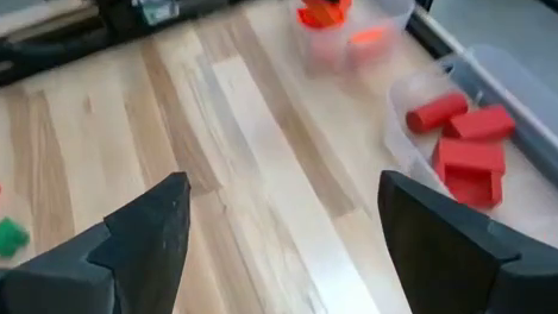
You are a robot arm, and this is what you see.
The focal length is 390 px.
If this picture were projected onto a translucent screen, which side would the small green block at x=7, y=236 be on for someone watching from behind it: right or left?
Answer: Right.
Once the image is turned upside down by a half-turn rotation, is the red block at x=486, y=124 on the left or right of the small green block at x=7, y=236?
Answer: Left.
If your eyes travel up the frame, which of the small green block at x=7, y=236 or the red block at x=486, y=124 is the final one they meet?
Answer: The red block.
